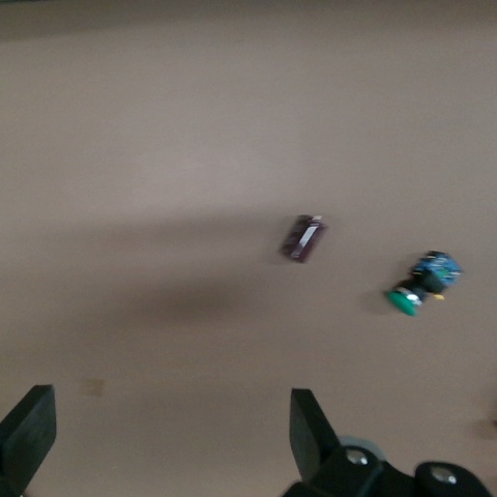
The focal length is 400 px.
finger-to-green-capped button at pixel <422, 282> gap - 40.0 cm
